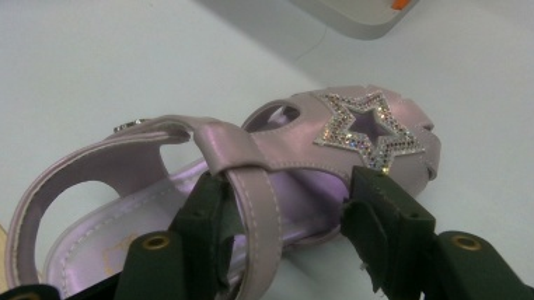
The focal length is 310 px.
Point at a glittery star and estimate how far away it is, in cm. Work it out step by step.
Pixel: (363, 129)
Edges: (333, 111), (421, 151)
Size in pixels = √((421 − 333)² + (151 − 111)²) = 97 px
Actual size ≈ 3.6 cm
Depth = focal length × actual size / size in pixels = 310 × 3.6 / 97 = 11.5 cm
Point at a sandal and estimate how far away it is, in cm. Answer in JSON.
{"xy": [320, 132], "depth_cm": 10.1}
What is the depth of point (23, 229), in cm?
9.5
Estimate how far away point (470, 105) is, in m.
0.192
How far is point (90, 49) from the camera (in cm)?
18.9
